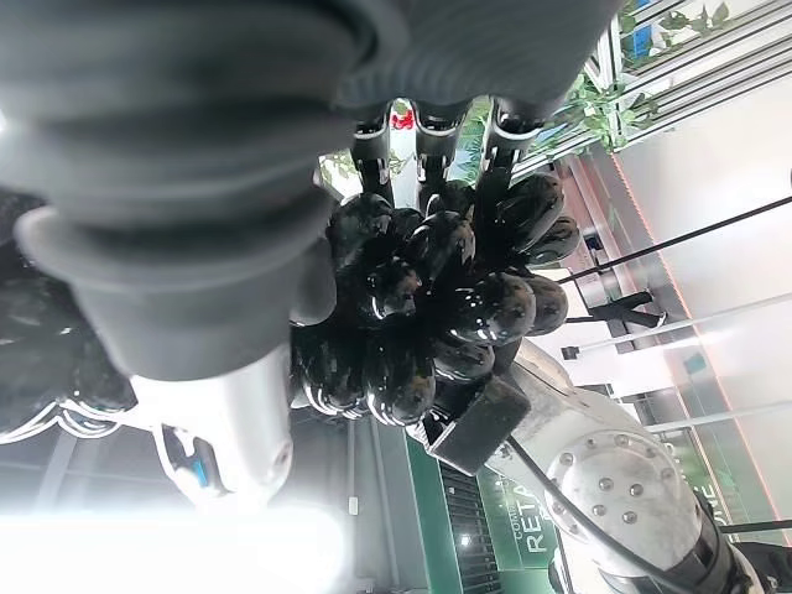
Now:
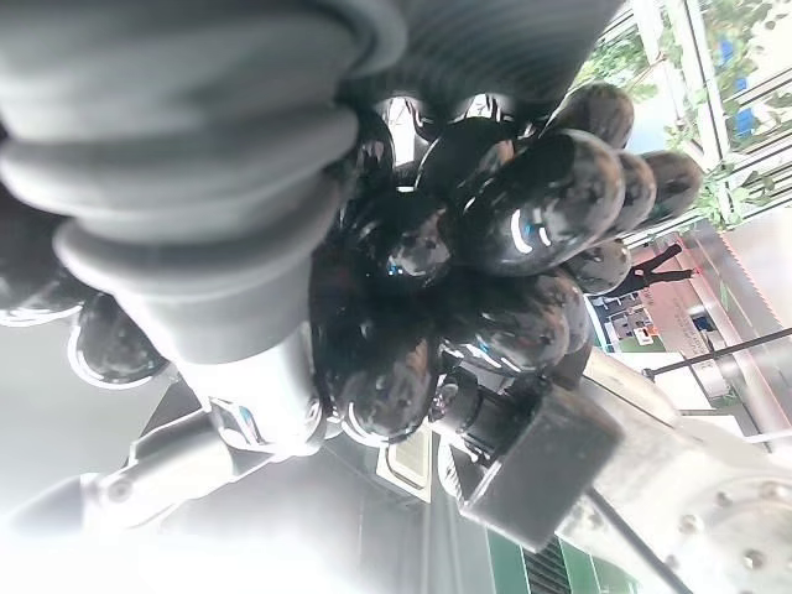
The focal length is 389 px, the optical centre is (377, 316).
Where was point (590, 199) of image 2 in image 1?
moved
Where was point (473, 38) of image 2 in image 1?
on the gripper
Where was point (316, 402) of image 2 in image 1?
moved
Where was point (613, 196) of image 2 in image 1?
moved
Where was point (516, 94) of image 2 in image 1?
on the gripper
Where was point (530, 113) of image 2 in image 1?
on the gripper
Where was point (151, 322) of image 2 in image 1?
on the gripper
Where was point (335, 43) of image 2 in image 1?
on the gripper
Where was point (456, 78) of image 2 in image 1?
on the gripper
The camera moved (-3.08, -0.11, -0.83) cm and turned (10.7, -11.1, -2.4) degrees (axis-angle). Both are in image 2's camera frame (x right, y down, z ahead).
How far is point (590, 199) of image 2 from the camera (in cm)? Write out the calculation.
Same point in image 1: it moved, so can't triangulate
Depth by eye ≈ 7.7 cm
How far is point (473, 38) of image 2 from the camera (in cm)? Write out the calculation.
Same point in image 1: it moves with the camera, so can't triangulate
Depth by eye ≈ 6.3 cm
